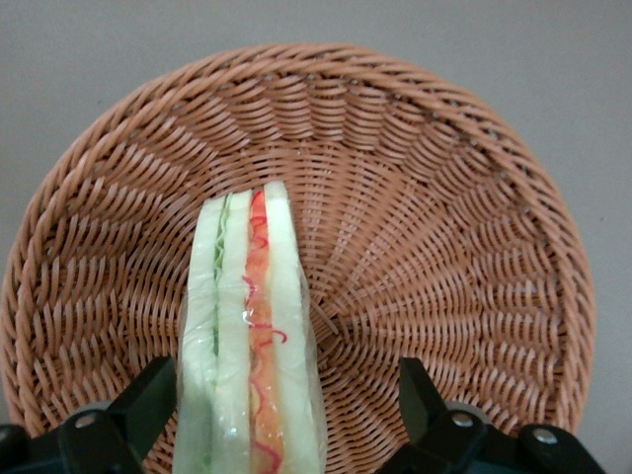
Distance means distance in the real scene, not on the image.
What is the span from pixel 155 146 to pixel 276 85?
6.7 centimetres

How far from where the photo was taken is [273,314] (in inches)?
5.95

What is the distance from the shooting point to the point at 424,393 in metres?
0.12

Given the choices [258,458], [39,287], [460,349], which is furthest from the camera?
[460,349]

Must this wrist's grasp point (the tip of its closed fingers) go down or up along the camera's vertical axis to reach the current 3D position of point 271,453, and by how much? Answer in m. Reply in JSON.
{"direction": "down", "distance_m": 0.021}

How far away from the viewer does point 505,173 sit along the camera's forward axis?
0.19m

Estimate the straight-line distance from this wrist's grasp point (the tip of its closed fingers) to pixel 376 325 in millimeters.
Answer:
82

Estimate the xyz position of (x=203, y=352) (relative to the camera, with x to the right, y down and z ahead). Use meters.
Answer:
(-0.044, 0.042, 0.145)

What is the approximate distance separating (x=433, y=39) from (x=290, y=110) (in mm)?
105

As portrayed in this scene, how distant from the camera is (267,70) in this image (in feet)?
0.57

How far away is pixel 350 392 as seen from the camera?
234 millimetres

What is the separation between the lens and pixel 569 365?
0.19 metres

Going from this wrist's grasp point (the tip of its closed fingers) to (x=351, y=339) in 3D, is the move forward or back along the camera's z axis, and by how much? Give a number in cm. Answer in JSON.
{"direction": "forward", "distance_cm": 6.8}

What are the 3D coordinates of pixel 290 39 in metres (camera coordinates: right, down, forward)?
(-0.017, -0.121, 0.228)

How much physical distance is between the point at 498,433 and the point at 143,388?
0.11m

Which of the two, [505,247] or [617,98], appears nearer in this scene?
[505,247]

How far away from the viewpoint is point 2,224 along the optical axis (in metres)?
0.23

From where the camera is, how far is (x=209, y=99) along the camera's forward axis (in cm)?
18.4

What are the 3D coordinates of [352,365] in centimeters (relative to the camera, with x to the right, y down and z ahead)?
(2.0, 7.5, 23.4)

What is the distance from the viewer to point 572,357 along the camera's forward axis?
7.42 inches

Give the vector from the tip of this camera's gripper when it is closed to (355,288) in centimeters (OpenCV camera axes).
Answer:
(3.4, -2.5, 6.6)

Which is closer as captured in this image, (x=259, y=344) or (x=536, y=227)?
(x=259, y=344)

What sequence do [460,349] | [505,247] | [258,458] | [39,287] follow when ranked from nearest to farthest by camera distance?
[258,458]
[39,287]
[505,247]
[460,349]

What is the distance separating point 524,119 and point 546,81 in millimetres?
27

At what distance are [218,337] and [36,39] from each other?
0.21 metres

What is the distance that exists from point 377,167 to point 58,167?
0.532 feet

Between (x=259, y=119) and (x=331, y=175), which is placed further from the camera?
(x=331, y=175)
